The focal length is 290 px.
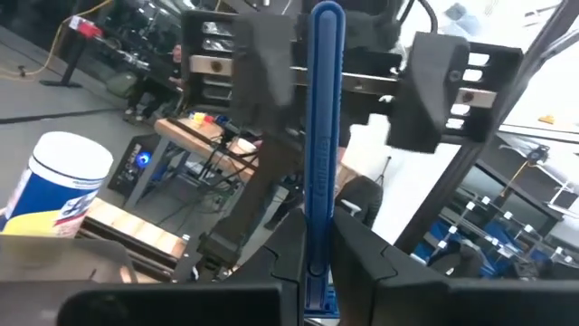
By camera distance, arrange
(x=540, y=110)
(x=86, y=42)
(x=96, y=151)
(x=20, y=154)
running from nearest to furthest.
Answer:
(x=96, y=151), (x=20, y=154), (x=540, y=110), (x=86, y=42)

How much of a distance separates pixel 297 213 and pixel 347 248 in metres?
0.026

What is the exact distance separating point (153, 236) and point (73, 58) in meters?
4.433

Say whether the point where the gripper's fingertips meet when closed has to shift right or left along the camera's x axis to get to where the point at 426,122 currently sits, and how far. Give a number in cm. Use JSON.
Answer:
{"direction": "right", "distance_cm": 5.5}

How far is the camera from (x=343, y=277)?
84 mm

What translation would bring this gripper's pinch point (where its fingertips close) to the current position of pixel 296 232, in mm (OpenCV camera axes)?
(-9, 0, -27)

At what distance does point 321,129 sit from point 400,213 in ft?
13.689

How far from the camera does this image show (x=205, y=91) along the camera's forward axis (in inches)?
7.08

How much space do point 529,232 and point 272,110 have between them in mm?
6033

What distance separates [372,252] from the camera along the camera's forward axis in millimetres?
71

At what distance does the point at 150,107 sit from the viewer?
390.8cm

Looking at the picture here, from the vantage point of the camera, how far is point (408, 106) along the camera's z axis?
146mm

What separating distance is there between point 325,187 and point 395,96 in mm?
103

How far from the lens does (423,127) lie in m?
0.143

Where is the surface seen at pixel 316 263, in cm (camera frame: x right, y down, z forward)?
(0.8, 3.1, 9.4)

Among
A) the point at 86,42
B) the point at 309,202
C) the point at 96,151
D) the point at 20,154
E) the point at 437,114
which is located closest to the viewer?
the point at 309,202

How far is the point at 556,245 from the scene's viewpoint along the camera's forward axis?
4.636m

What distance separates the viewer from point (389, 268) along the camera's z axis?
0.207 feet

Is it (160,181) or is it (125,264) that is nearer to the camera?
(125,264)

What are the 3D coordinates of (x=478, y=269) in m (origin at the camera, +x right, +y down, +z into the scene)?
(1.411, 0.782, 2.191)

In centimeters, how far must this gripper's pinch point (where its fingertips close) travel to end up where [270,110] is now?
6.7

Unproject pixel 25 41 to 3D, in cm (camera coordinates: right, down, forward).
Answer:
(-362.6, -169.9, 396.2)

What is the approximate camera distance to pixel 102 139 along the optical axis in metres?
3.095

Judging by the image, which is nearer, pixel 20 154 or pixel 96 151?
pixel 96 151

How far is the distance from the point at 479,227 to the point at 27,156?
559.7 cm

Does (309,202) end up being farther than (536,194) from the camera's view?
No

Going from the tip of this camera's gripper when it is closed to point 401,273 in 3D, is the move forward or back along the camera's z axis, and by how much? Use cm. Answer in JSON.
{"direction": "back", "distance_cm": 4.9}
